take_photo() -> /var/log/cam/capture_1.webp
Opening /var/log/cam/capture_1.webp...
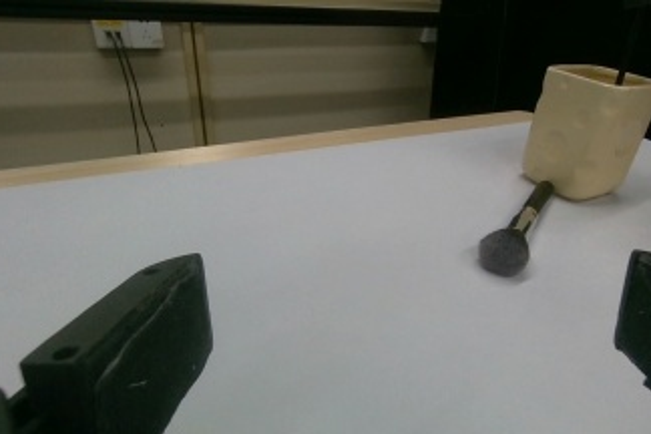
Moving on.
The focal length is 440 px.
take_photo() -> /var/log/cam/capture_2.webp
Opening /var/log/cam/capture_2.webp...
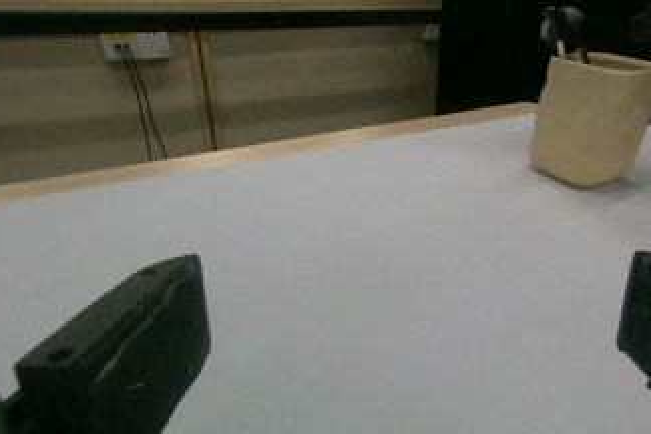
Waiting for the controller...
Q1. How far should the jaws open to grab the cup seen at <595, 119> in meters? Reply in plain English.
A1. Measured across, the cup seen at <595, 119> comes to 0.097 m.

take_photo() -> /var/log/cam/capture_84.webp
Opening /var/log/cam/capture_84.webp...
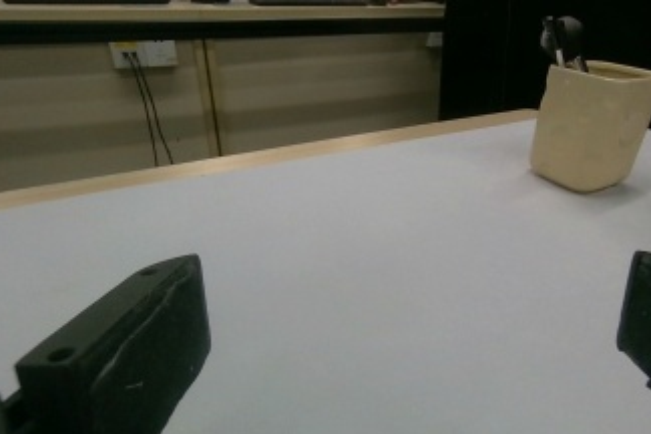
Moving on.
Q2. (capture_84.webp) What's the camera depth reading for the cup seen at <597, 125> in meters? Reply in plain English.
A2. Relative to the camera, the cup seen at <597, 125> sits at a depth of 0.386 m.

